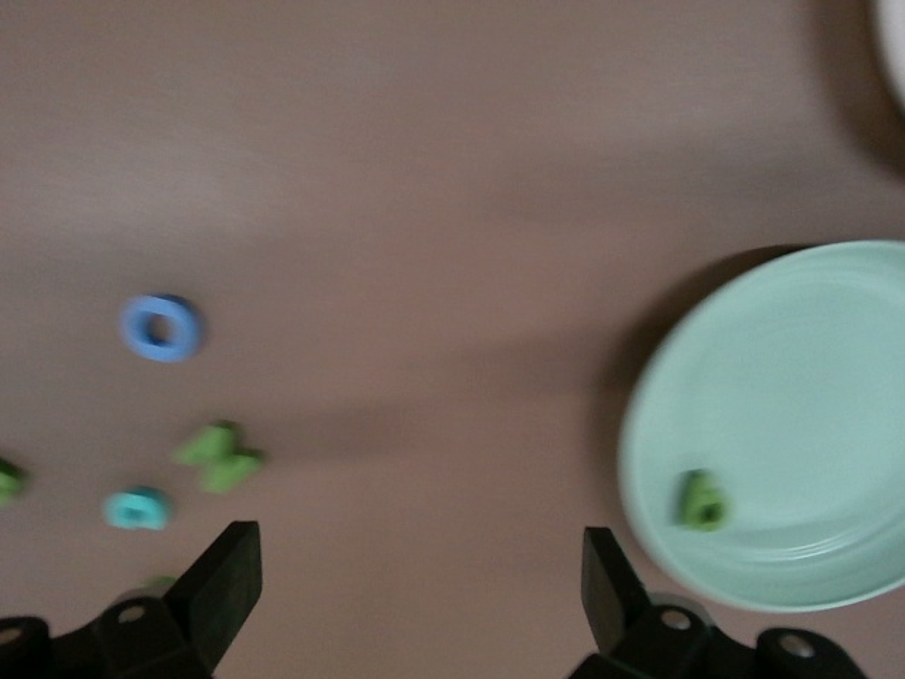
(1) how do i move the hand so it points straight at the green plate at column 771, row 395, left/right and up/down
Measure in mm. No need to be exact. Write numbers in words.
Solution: right by one hundred seventy millimetres, up by twenty-seven millimetres
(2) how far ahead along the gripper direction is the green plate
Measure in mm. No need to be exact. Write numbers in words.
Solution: one hundred fifteen millimetres
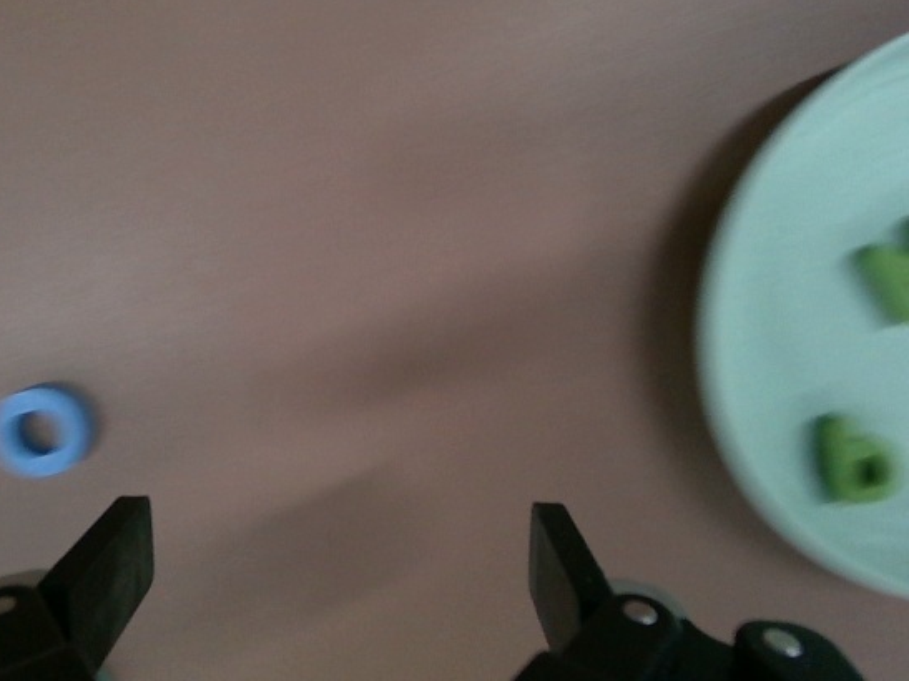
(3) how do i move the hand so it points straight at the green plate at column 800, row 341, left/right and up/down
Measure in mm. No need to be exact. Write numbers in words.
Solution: right by one hundred sixty-one millimetres, up by thirty-seven millimetres
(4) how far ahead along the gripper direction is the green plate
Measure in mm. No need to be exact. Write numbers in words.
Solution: seventy-one millimetres
